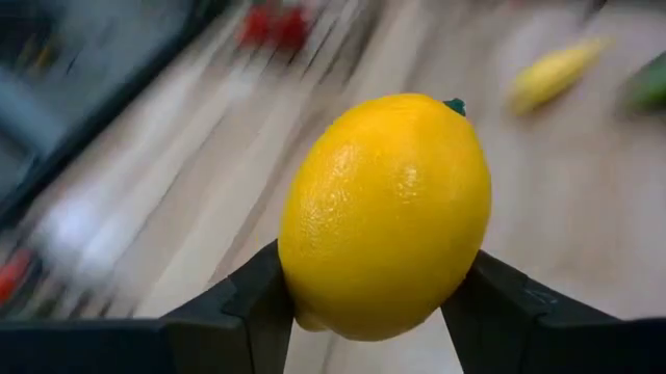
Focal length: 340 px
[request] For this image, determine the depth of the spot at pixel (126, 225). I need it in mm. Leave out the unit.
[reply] 324
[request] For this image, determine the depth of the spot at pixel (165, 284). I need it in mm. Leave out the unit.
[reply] 287
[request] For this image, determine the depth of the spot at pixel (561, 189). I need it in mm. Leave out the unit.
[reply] 302
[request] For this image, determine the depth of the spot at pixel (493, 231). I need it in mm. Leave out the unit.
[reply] 286
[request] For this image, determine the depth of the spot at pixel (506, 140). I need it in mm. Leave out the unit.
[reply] 338
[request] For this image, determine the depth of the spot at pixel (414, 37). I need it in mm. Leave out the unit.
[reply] 444
